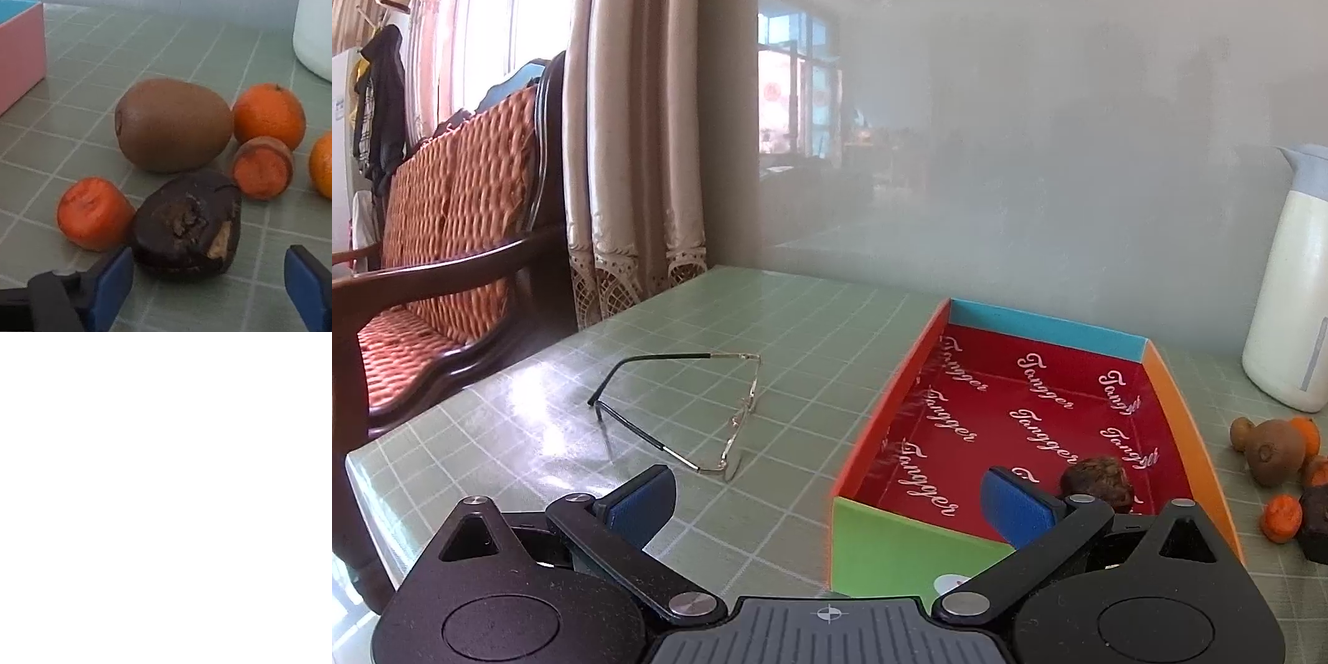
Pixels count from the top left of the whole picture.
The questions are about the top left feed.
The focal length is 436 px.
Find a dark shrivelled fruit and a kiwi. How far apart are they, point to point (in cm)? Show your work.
Dark shrivelled fruit: pixel (188, 224), depth ≈ 16.5 cm
Kiwi: pixel (173, 126), depth ≈ 20.7 cm
Offset in the image plane ≈ 4.1 cm
Depth offset = 20.7 − 16.5 = 4.2 cm
Straight-line distance = √(offset in the image plane² + depth offset²) = √(4.1² + 4.2²) = 5.9 cm
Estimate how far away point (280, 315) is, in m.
0.162
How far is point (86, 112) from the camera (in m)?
0.272
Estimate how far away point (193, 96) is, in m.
0.215
